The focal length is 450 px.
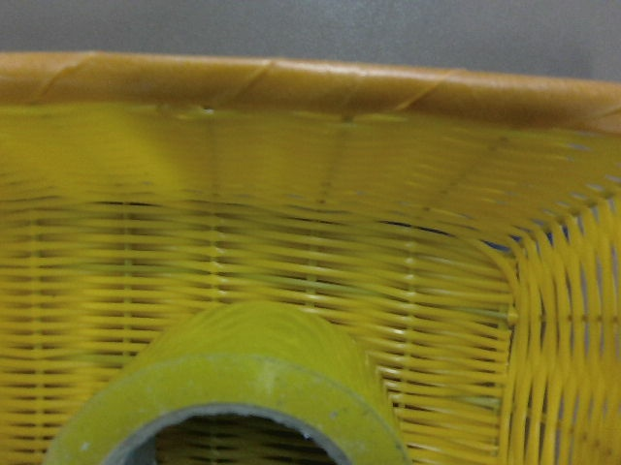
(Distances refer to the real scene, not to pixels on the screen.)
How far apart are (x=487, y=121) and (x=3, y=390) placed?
0.19 metres

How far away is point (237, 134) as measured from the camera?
4.89 inches

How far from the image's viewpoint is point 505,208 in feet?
0.49

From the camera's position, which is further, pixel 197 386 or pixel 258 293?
pixel 258 293

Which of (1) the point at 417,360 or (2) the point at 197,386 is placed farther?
(1) the point at 417,360

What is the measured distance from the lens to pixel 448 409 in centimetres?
17.2

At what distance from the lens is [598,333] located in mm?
142

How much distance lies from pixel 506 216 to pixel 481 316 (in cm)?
4.1

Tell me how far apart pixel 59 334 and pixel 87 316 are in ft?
0.04

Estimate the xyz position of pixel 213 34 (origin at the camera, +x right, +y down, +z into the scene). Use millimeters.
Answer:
(-38, -76, 174)

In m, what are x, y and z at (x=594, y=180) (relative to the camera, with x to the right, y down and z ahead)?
(0.081, -0.014, 0.128)

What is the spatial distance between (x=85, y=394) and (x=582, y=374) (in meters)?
0.18

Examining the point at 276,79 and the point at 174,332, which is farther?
the point at 174,332

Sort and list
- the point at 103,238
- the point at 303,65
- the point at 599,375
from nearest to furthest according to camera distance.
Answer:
1. the point at 303,65
2. the point at 599,375
3. the point at 103,238

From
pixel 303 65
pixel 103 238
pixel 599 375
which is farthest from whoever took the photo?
pixel 103 238

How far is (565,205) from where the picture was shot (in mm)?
143

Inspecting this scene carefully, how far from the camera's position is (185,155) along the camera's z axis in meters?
0.14

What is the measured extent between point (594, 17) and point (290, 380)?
0.18 meters

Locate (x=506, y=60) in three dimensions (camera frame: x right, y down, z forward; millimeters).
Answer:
(76, -66, 174)

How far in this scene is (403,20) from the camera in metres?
0.17

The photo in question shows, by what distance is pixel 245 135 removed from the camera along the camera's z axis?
0.12 meters

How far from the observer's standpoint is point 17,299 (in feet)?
0.55

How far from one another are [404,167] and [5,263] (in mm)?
150
